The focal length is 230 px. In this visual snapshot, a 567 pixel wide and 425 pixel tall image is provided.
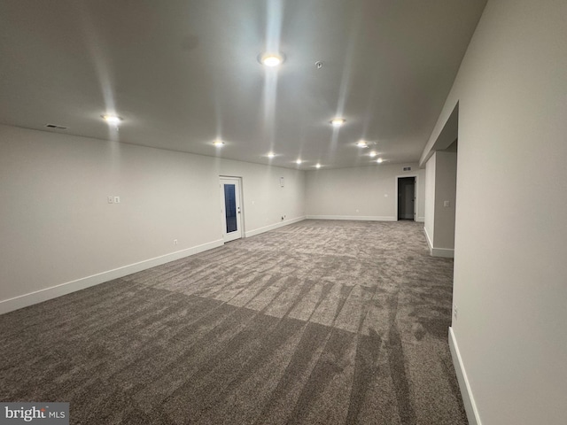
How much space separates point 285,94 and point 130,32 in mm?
1388

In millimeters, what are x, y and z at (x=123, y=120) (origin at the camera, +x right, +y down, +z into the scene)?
(-2148, -1232, 3090)

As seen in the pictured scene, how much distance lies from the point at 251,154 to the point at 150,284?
3842 millimetres

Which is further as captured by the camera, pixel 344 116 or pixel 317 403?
pixel 344 116

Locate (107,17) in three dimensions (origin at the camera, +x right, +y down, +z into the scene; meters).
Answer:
(-1.00, -1.11, 1.31)

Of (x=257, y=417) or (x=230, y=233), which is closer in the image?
(x=257, y=417)

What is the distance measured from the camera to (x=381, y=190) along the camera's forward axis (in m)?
9.98

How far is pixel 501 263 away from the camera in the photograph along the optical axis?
112 cm

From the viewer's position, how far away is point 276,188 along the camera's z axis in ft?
30.3

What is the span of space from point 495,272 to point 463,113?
132cm

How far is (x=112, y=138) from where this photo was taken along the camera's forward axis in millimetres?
4020

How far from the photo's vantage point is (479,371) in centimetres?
138

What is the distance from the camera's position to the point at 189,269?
4590mm

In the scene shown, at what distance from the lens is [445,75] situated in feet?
6.79

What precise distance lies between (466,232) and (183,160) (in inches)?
217

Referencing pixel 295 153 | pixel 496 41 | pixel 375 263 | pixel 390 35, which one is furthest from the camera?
pixel 295 153

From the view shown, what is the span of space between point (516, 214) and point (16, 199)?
5186mm

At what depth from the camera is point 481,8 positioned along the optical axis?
1.30m

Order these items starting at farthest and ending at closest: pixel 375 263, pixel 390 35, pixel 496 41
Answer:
pixel 375 263, pixel 390 35, pixel 496 41

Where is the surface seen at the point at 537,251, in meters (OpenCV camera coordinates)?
(0.90, 0.14, 0.81)

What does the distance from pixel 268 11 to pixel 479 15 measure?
1.24m

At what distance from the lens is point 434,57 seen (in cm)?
179

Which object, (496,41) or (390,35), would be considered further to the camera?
(390,35)
